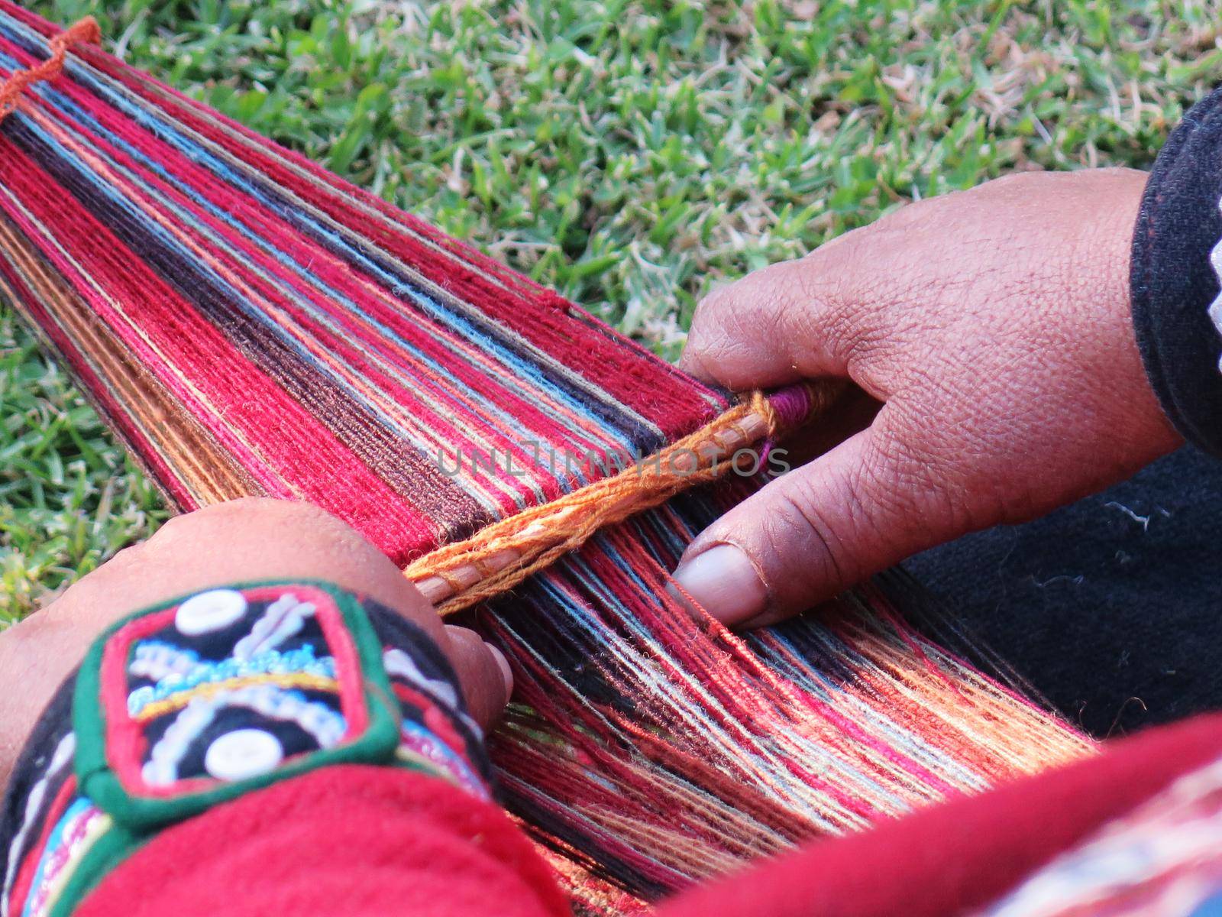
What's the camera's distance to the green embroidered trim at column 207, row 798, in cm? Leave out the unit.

41.1

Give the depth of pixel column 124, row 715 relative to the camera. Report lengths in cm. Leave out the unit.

43.0

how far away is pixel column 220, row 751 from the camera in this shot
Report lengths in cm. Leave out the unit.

42.0

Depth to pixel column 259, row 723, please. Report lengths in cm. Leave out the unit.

42.5

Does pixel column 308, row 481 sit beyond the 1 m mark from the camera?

no

